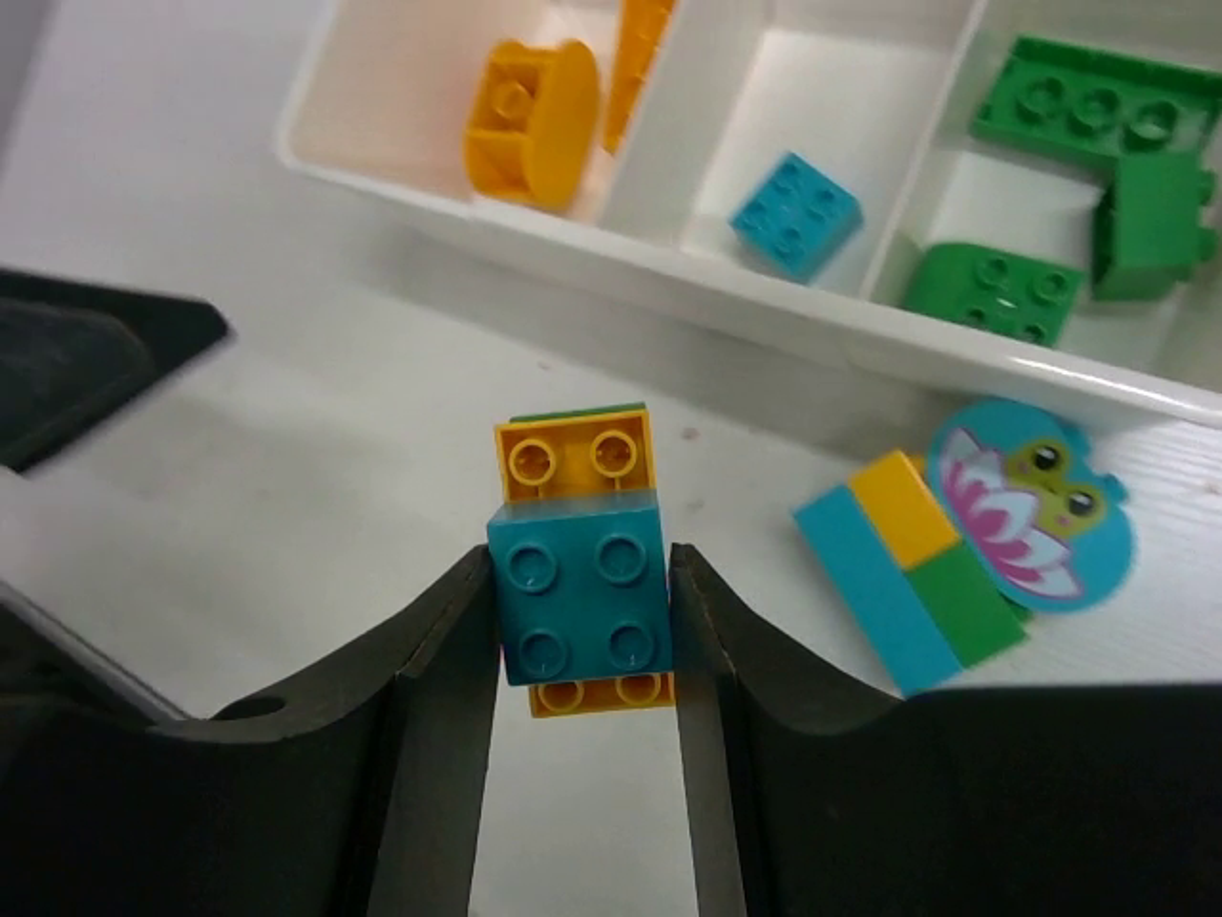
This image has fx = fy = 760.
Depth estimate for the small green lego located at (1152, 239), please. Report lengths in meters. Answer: 0.202m
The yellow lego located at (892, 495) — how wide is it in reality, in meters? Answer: 0.019m
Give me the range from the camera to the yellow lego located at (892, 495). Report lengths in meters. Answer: 0.222m
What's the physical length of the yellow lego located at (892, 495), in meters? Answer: 0.031m
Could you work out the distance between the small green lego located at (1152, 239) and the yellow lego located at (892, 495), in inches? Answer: 3.8in
